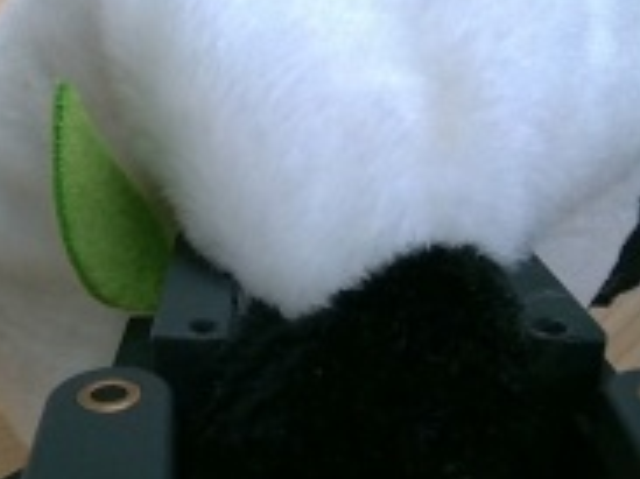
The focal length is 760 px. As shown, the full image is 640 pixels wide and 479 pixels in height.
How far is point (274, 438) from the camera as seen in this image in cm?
7.8

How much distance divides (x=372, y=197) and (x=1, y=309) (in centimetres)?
8.7

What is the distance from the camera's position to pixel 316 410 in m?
0.080

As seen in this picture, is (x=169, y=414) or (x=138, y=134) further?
(x=138, y=134)

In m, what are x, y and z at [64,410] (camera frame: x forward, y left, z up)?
(0.070, 0.025, -0.016)

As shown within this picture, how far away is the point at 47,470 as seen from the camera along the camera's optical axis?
63 millimetres

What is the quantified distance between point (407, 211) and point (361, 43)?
0.022 m

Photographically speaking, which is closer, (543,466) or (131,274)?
(543,466)

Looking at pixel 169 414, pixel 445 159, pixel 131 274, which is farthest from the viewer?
pixel 131 274

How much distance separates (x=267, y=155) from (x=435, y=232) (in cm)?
2.1

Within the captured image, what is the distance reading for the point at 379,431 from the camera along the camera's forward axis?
7.9 centimetres

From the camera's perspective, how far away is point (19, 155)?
0.384ft

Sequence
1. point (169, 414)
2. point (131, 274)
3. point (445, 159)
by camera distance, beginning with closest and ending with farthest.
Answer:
1. point (169, 414)
2. point (445, 159)
3. point (131, 274)

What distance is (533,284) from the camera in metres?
0.095

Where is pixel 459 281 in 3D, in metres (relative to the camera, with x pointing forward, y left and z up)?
(0.084, -0.015, -0.005)

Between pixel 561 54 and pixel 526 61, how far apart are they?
0.015m

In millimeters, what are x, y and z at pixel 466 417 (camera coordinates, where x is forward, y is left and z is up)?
(79, -15, -18)

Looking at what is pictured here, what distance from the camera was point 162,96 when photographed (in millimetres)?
93

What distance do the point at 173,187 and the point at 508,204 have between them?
0.138 ft

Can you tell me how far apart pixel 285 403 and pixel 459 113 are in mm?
40

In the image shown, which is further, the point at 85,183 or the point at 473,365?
the point at 85,183

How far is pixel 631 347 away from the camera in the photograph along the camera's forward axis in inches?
12.29

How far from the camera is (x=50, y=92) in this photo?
0.362 feet
